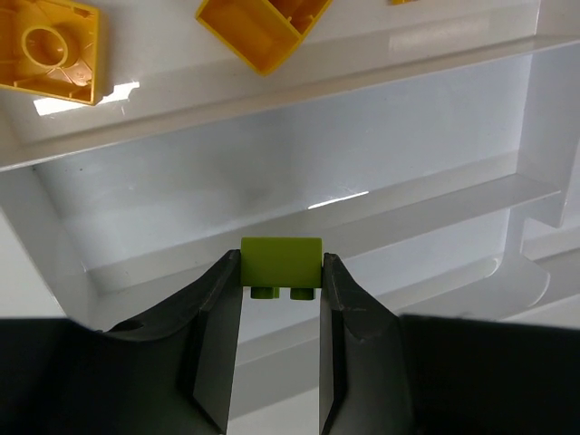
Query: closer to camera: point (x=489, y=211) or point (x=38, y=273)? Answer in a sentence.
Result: Point (x=38, y=273) is in front.
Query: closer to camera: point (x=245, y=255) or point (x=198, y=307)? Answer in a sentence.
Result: Point (x=198, y=307) is in front.
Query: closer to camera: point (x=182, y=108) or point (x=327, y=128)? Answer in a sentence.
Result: Point (x=182, y=108) is in front.
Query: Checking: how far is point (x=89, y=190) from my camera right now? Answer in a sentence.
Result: I'd estimate 15.9 cm.
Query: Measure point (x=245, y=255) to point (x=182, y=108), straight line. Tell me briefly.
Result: Around 7.2 cm.
